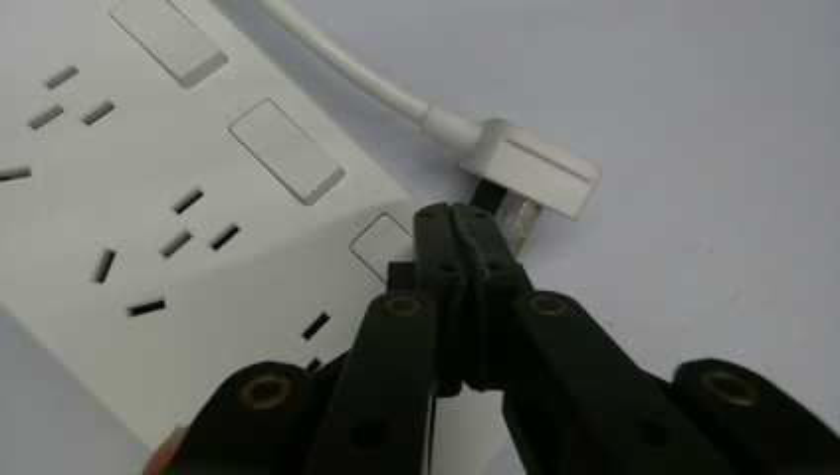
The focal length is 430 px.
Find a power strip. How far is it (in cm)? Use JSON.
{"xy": [209, 222], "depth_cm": 10.6}
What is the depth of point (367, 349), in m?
0.064
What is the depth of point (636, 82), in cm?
17.4
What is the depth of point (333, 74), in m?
0.149
